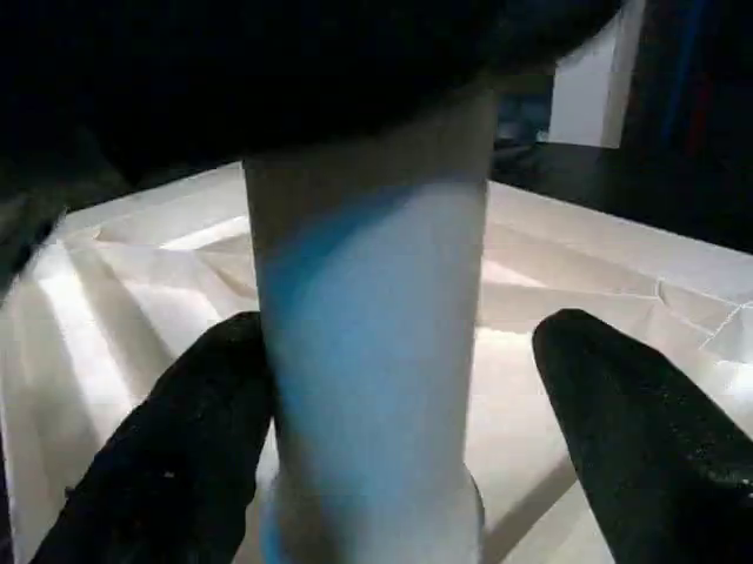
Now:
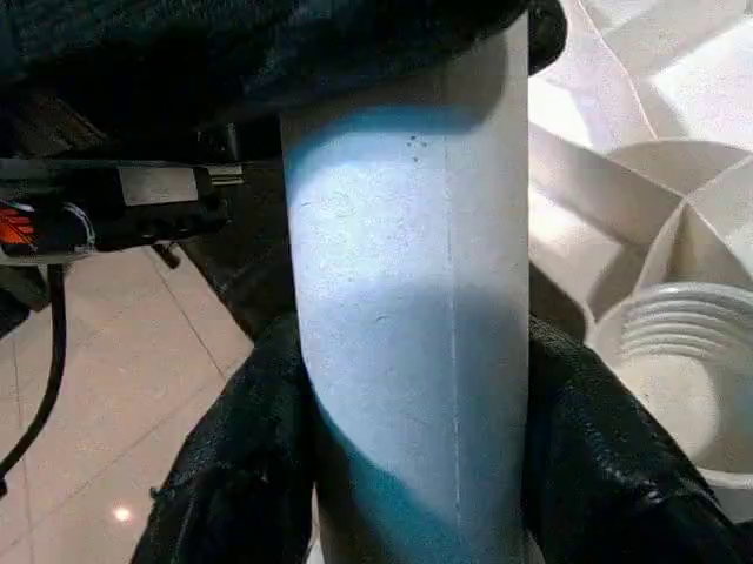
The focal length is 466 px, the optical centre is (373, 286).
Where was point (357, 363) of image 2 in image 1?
moved
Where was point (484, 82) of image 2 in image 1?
moved
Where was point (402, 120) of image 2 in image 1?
moved
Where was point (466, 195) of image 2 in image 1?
moved
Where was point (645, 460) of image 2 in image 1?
on the gripper
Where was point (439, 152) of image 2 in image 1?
moved
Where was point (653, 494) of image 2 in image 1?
on the gripper
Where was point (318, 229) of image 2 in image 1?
moved
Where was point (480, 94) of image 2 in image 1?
moved
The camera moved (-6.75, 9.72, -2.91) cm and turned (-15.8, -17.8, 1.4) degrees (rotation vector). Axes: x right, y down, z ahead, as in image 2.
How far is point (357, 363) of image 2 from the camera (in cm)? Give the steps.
Match in image 1: it moved, so can't triangulate
Depth: about 7.1 cm
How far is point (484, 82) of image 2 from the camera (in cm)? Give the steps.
Match in image 1: it moved, so can't triangulate
Depth: about 6.4 cm
